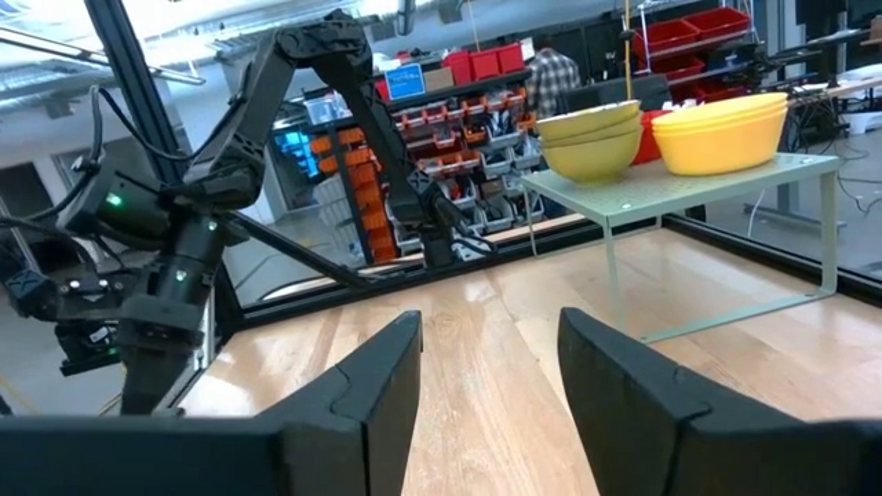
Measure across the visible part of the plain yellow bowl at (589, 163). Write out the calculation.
Real size ≈ 9.1 cm
Opposite edges: (551, 168), (635, 154)
Size in pixels = √((635 - 551)² + (168 - 154)²) = 85 px
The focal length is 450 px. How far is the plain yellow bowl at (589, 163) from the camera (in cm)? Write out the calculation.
Distance = focal length · real size / size in pixels = 450 · 9.1 / 85 = 48.2 cm
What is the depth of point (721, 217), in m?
2.97
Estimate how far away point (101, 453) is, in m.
0.04
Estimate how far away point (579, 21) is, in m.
4.23
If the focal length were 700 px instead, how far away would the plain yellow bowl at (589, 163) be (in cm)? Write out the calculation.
Distance = focal length · real size / size in pixels = 700 · 9.1 / 85 = 74.9 cm
